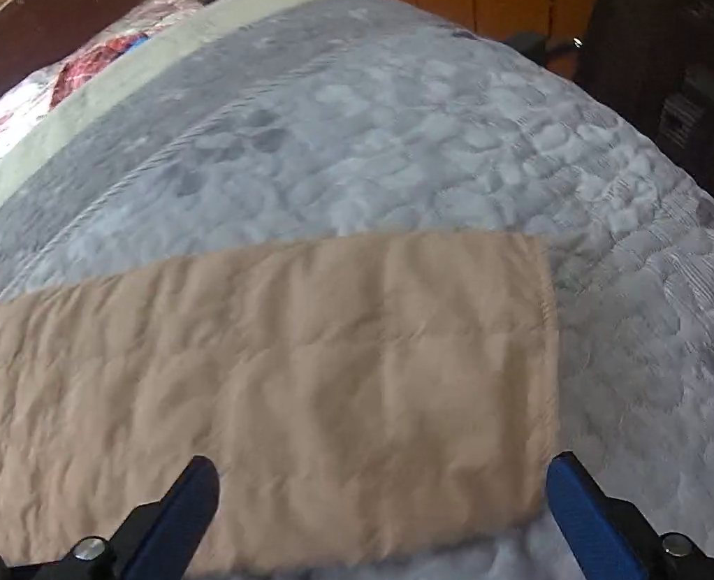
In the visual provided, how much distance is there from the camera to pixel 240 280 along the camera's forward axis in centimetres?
17.8

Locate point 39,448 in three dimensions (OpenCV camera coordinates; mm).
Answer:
(-167, 75, 166)

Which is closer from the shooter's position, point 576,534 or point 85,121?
point 576,534

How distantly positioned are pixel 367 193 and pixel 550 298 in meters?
0.11

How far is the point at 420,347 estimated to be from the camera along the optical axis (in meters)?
0.14

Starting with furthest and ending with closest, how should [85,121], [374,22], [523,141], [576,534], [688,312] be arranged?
[85,121] > [374,22] > [523,141] > [688,312] > [576,534]

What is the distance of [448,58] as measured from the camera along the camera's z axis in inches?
10.24

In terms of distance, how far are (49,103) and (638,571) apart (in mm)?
1772

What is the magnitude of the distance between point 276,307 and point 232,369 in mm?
29

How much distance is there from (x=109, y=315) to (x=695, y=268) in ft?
0.93

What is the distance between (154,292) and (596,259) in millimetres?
202

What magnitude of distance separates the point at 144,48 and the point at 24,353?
0.44 meters

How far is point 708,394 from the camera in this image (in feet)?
0.42

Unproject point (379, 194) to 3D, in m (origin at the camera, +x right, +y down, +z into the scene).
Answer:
(0.010, -0.047, 0.208)

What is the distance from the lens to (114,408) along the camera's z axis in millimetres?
165

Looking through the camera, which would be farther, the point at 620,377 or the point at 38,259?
the point at 38,259

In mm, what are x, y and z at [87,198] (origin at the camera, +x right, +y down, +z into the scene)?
(-209, -76, 282)

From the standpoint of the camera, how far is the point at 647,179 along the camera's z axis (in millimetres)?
181

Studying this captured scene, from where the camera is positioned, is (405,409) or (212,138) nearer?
(405,409)

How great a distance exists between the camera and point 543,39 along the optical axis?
49.5 cm

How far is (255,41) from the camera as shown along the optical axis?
346mm

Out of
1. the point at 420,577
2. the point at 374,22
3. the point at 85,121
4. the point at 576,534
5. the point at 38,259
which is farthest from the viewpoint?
the point at 85,121

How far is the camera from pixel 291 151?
240mm
